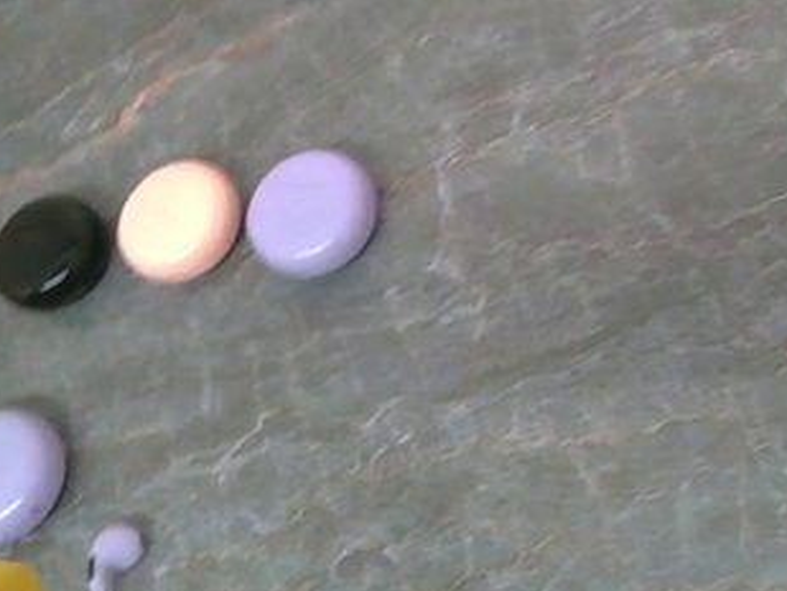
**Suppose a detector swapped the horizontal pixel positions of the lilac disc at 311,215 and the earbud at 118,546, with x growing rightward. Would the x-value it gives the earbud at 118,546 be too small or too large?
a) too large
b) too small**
a)

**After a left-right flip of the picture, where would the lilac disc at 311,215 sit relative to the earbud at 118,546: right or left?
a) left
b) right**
a)

